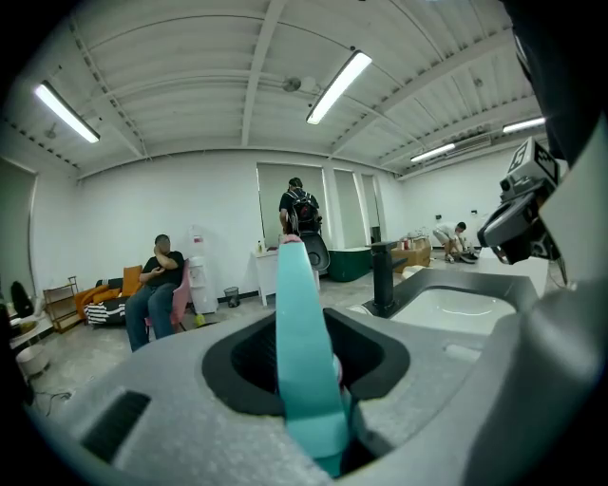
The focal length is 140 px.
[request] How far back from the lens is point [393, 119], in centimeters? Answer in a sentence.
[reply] The estimated depth of point [393, 119] from the camera is 194.2 cm.
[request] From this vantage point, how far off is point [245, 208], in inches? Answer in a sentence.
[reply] Point [245, 208] is at a depth of 96.1 in.
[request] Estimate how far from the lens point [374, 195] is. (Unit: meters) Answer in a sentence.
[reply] Point [374, 195] sits 4.119 m from the camera.
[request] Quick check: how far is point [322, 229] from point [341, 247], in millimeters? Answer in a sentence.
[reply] The 3D distance between point [322, 229] and point [341, 247] comes to 628 mm.
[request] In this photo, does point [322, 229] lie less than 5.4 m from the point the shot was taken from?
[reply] yep
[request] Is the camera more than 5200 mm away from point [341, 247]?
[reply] nope
